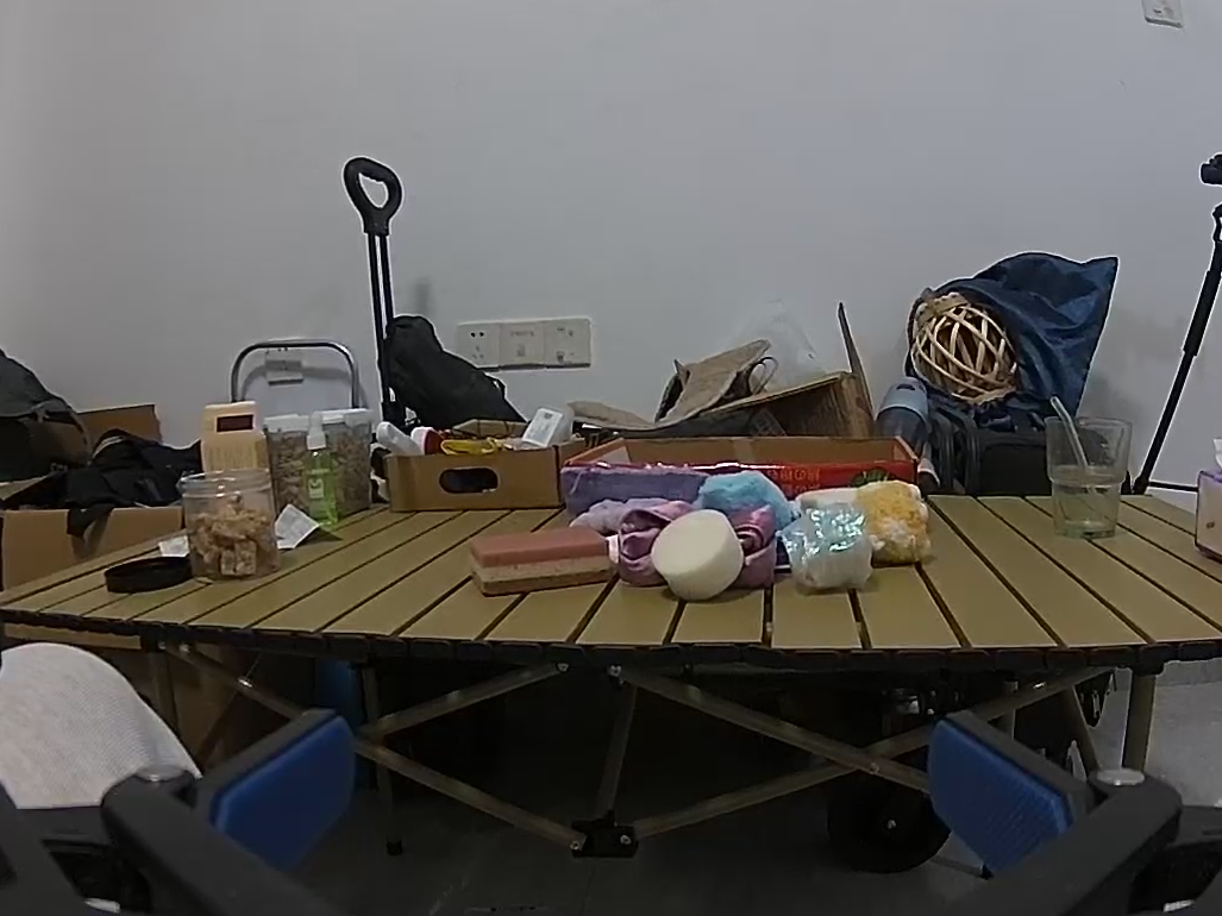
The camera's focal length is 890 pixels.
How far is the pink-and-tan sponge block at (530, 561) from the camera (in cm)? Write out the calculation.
Physical size ≈ 10.5 cm
Edge pixels: (472, 568), (608, 552)
Apparent size = √((608 − 472)² + (568 − 552)²) = 137 px
Distance from the camera = focal length × physical size / apparent size = 890 × 10.5 / 137 = 68.2 cm
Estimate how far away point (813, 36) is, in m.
1.45
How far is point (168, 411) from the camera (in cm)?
172.6
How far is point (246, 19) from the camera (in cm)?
155.9
